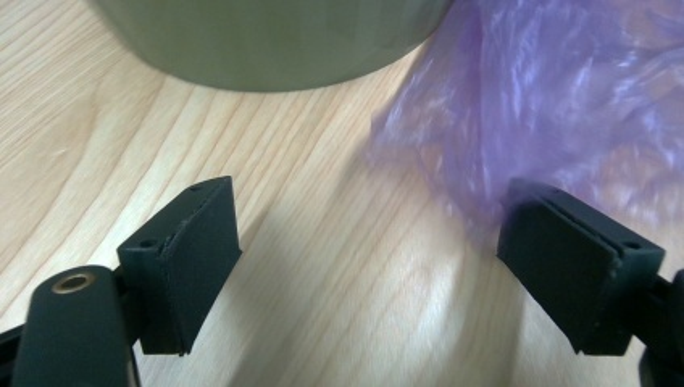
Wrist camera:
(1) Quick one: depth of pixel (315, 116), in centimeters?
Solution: 12.4 centimeters
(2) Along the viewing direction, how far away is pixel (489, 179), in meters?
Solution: 0.094 meters
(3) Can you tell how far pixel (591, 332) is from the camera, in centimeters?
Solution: 6.6 centimeters
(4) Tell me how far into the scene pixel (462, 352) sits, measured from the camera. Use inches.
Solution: 3.7 inches
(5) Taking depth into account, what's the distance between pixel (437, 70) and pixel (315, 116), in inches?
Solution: 1.8 inches
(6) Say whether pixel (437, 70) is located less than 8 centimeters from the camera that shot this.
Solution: No
